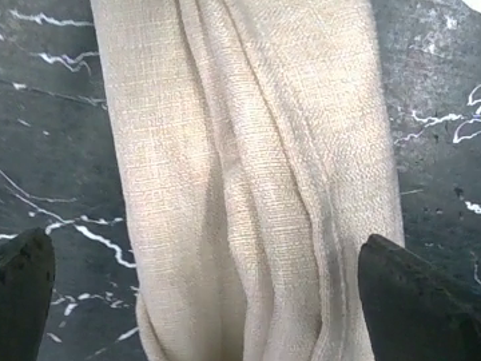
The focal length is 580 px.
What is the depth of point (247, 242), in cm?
18.0
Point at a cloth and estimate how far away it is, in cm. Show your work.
Position in the image: (237, 40)
Edges: (124, 198), (392, 156)
Size in pixels = √((392 − 124)² + (198 − 156)²) = 271 px
Actual size ≈ 8.4 cm
Depth = focal length × actual size / size in pixels = 580 × 8.4 / 271 = 18.0 cm
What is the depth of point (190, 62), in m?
0.181
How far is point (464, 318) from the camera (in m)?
0.089
